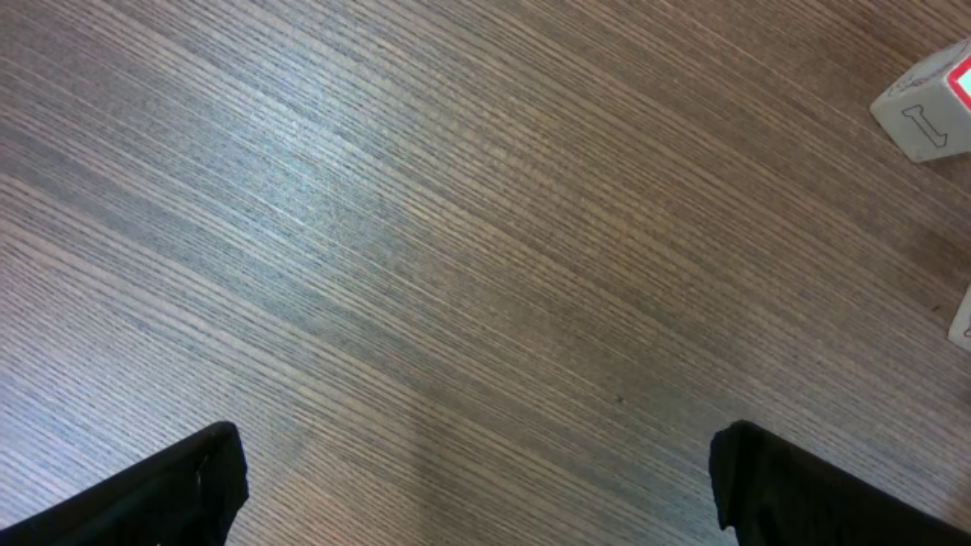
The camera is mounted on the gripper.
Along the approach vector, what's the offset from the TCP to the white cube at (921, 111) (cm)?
11.4 centimetres
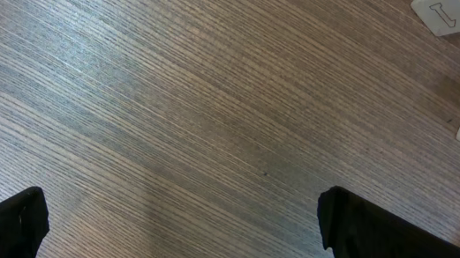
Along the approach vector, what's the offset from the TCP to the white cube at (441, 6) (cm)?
11.4 centimetres
